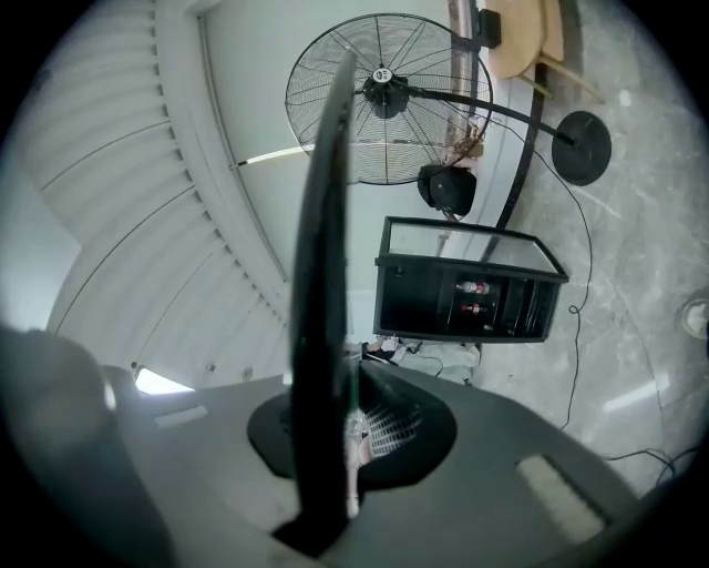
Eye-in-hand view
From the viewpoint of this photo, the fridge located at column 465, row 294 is 93.5 cm away.
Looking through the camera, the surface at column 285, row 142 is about 119.6 cm away.
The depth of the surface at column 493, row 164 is 84.3 cm.
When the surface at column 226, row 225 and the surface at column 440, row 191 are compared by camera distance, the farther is the surface at column 226, row 225.
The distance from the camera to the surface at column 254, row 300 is 241.9 cm.
